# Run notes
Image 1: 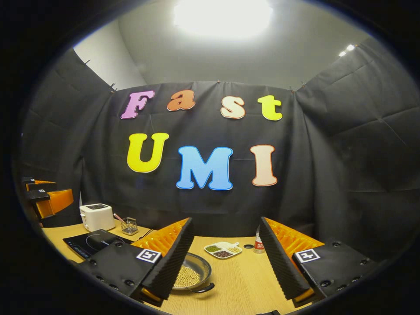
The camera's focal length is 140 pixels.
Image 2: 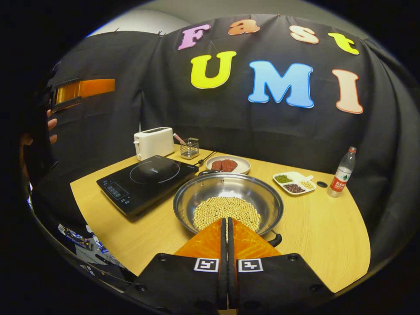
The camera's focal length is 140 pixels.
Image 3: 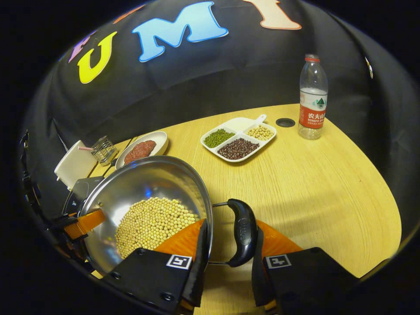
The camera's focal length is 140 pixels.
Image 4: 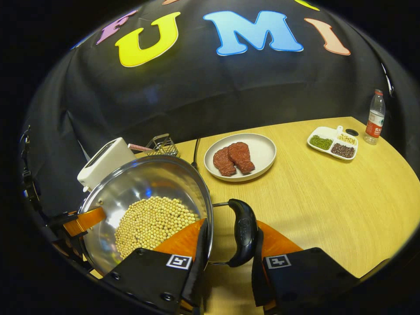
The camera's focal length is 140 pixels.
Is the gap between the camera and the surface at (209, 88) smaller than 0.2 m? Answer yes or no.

no

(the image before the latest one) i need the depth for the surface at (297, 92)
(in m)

Approximately 0.421 m.

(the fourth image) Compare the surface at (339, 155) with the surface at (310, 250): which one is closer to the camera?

The surface at (310, 250), I think.

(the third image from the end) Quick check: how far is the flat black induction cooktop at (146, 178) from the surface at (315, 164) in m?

~0.814 m

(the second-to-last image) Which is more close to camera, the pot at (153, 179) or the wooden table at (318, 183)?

Pretty sure it's the wooden table.

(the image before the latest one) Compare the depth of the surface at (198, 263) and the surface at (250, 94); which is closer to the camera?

The surface at (198, 263) is the nearer one.

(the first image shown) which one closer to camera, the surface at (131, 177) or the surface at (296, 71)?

That's the surface at (131, 177).

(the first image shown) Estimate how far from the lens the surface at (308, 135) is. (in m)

0.816 m.

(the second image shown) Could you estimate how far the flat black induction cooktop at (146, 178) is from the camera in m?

0.439 m or so.

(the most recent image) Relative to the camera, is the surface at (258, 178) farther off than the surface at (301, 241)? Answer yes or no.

yes

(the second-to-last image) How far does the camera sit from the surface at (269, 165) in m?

Somewhere near 0.258 m.

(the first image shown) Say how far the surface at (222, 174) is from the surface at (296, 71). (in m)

Just about 2.290 m.

